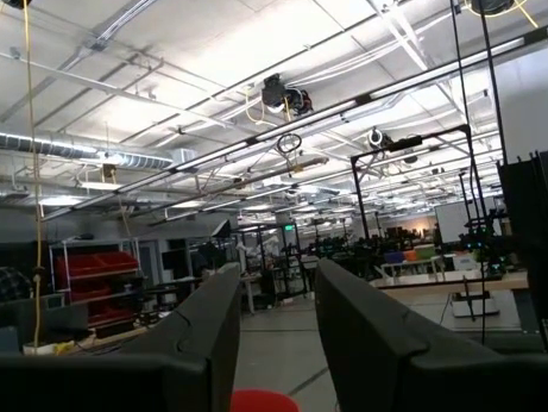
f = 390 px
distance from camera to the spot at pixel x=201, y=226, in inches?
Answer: In this image, the depth of the spot at pixel x=201, y=226 is roughly 222.1 in.
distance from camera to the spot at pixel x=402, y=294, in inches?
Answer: In this image, the depth of the spot at pixel x=402, y=294 is roughly 94.7 in.
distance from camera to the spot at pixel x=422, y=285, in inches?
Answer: In this image, the depth of the spot at pixel x=422, y=285 is roughly 96.3 in.
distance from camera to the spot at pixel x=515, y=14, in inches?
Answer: In this image, the depth of the spot at pixel x=515, y=14 is roughly 134.7 in.
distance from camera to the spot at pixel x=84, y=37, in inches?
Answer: In this image, the depth of the spot at pixel x=84, y=37 is roughly 108.1 in.
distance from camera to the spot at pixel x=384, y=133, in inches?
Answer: In this image, the depth of the spot at pixel x=384, y=133 is roughly 204.2 in.
